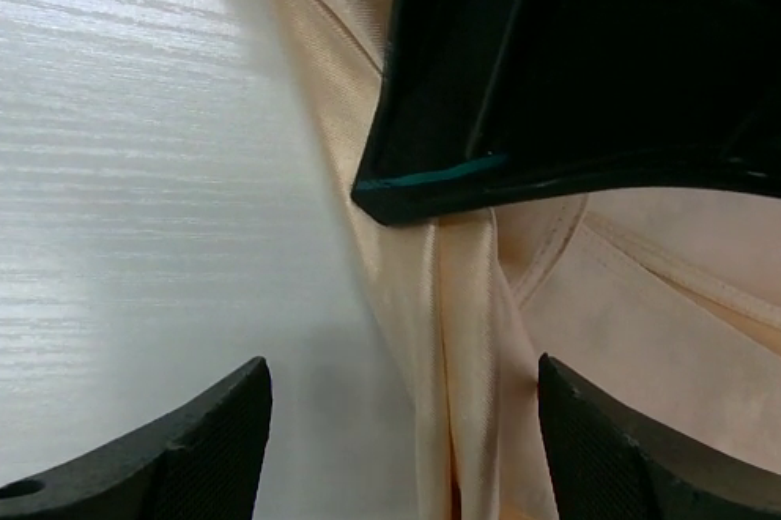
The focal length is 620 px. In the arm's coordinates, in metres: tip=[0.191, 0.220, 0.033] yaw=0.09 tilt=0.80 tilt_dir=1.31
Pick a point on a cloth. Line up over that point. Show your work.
Cloth: at (748, 319)
Going straight down, the gripper lands at: (369, 351)
Gap right in the picture ≈ 0.134 m
Gap up in the picture ≈ 0.002 m
Picture right, in the arm's axes = (cos(yaw), sin(yaw)) = (cos(0.09), sin(0.09)) = (0.996, 0.090)
Picture up, in the arm's axes = (-sin(yaw), cos(yaw)) = (-0.090, 0.996)
Move = gap right × picture right + gap up × picture up = 0.134 × (0.996, 0.090) + 0.002 × (-0.090, 0.996) = (0.133, 0.014) m
Target = tip + move = (0.191, 0.220) + (0.133, 0.014) = (0.324, 0.234) m
Distance to move = √(0.133² + 0.014²) = 0.134 m
Lined up to begin with (within 0.02 m)? 0.134 ≥ 0.02, so no
